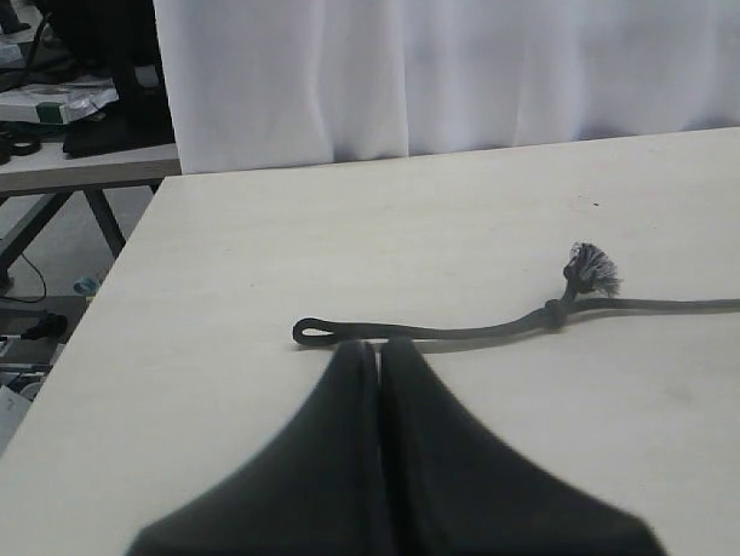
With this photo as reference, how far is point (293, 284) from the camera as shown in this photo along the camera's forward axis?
0.492m

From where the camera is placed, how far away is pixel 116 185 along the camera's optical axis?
75.5 centimetres

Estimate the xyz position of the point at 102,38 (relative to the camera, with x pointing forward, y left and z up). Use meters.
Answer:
(0.783, 0.353, 0.317)

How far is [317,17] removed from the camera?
23.61 inches

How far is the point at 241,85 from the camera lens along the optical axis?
0.637 meters

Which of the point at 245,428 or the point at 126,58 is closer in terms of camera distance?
the point at 245,428

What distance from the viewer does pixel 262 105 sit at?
0.651m

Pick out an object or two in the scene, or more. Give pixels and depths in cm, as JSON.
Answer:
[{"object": "cluttered side table", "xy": [61, 156], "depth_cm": 77.4}, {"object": "white curtain", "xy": [474, 59], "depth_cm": 63.8}]

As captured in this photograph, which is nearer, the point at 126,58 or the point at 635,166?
the point at 635,166

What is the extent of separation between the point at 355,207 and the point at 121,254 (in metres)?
0.224

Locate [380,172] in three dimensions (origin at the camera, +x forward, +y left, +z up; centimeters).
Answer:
(66.1, -1.2, 11.8)

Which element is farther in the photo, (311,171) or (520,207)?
(311,171)

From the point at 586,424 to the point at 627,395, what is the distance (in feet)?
0.121

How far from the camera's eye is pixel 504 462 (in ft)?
0.250

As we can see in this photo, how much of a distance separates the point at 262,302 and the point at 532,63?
1.318ft

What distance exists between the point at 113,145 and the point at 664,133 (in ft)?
2.253

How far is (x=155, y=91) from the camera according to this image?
837 mm

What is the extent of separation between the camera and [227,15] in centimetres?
59.6
